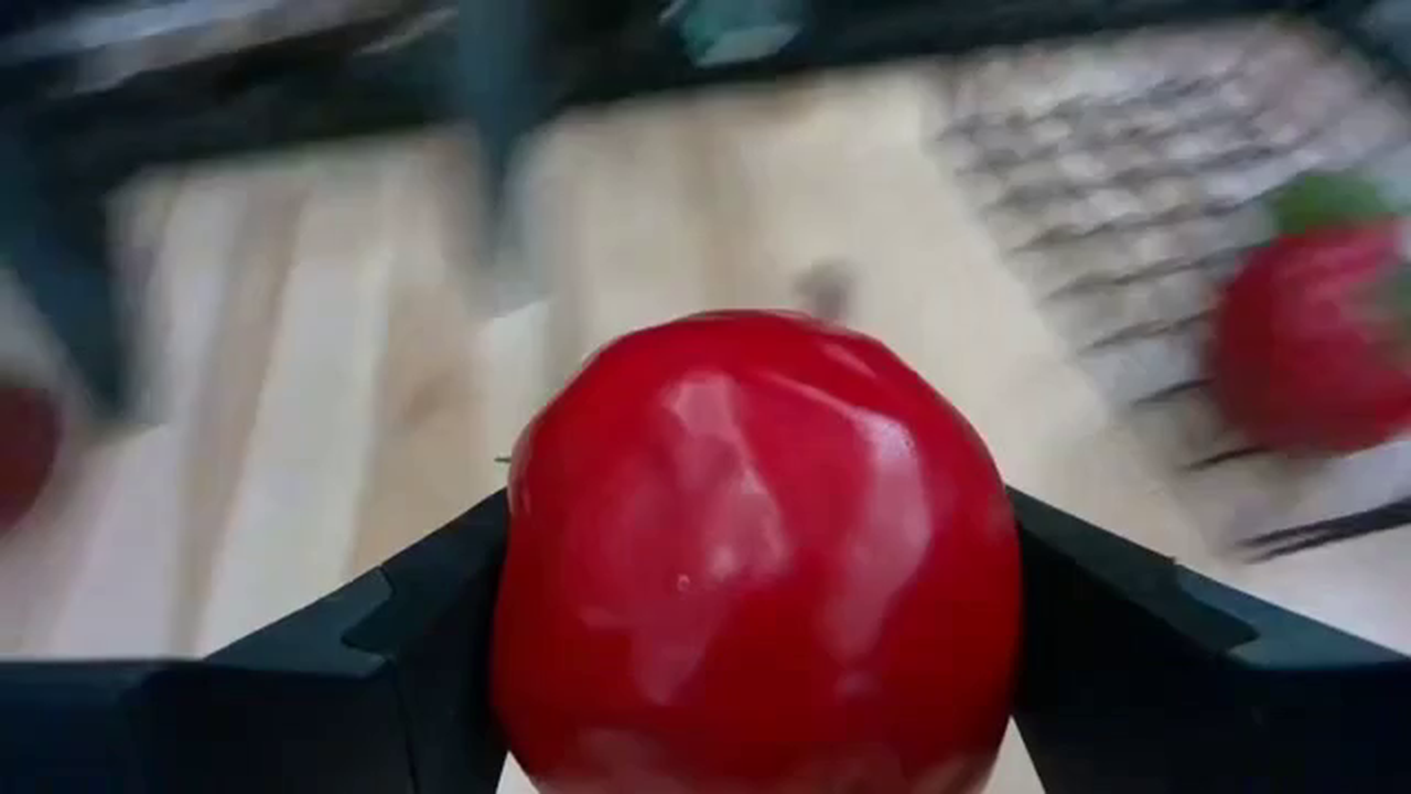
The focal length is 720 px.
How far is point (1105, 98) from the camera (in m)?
0.366
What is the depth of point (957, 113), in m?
0.365
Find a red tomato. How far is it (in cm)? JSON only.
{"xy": [757, 620], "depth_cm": 6.5}
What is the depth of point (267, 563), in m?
0.233
